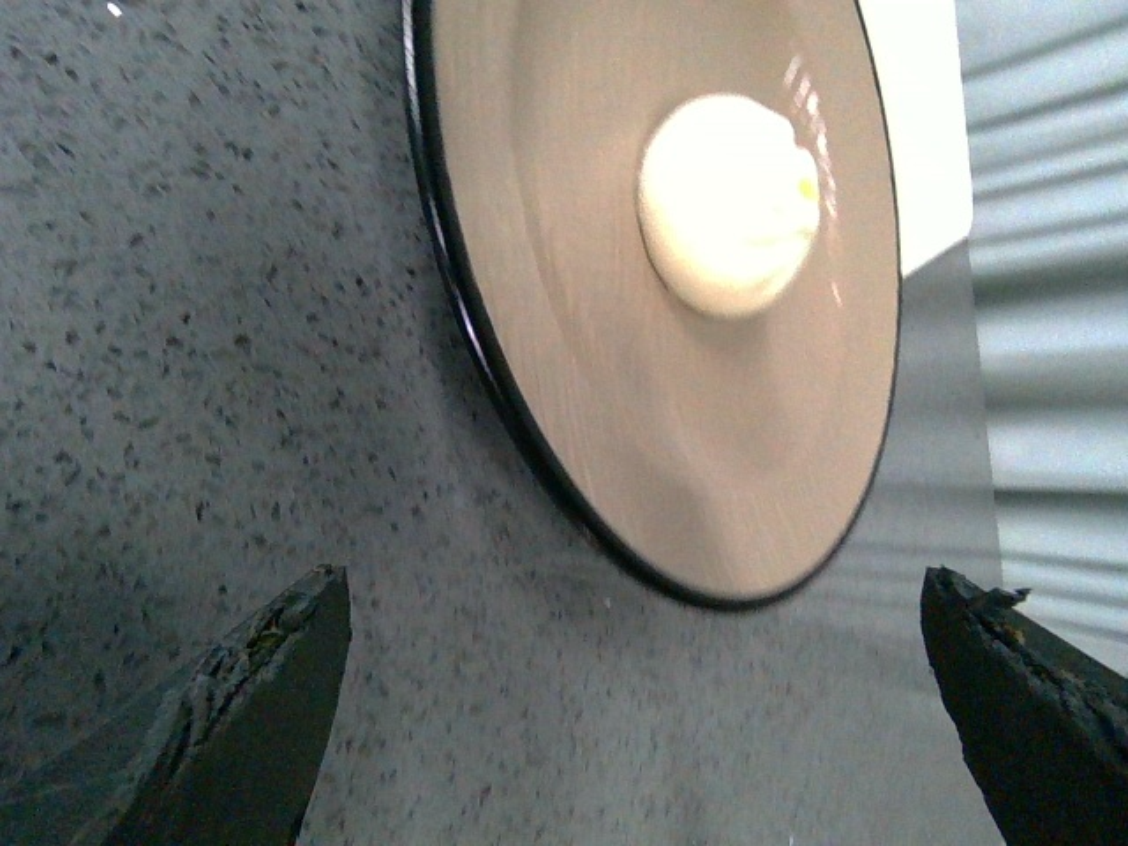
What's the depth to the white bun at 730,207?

17 cm

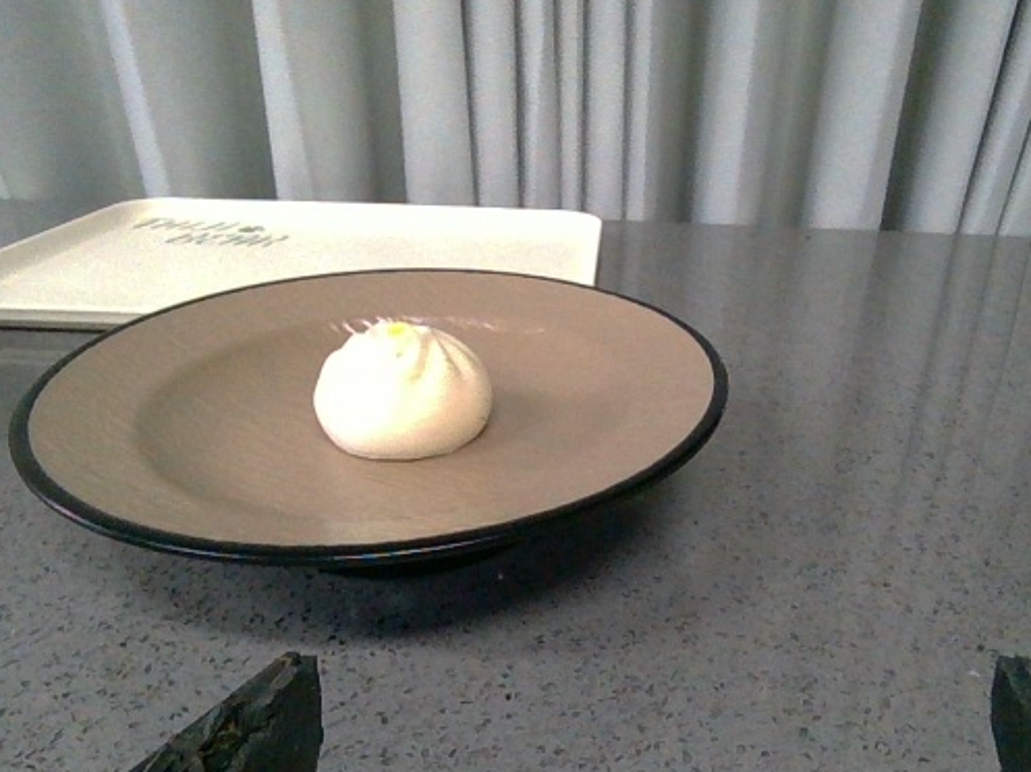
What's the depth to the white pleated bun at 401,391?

26 cm

